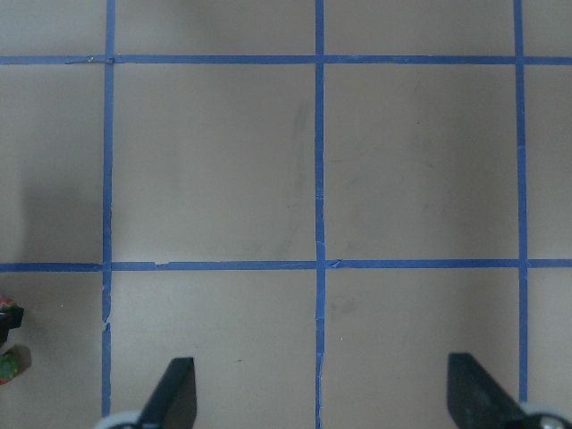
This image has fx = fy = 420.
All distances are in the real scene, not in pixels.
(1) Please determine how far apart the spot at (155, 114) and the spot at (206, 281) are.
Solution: It comes to 0.20 metres.
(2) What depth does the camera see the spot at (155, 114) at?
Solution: Looks like 0.47 metres.
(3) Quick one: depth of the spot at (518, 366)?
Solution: Its depth is about 0.48 metres.
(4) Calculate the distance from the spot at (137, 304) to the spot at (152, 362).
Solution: It comes to 0.07 metres.
